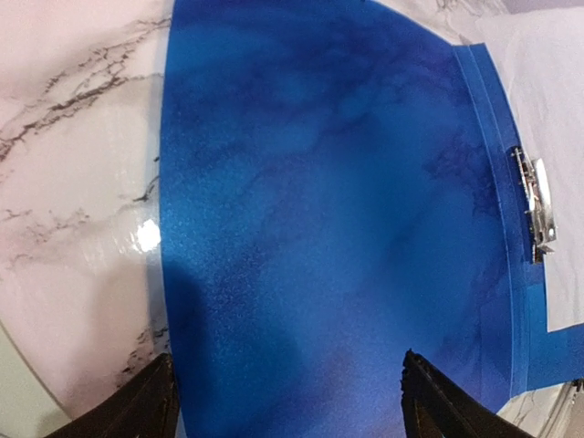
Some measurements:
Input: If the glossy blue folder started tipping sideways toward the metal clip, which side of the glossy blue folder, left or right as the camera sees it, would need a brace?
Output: right
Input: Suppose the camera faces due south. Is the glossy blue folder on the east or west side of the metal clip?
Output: east
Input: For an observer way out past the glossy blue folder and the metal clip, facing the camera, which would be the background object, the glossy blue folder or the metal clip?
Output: the glossy blue folder
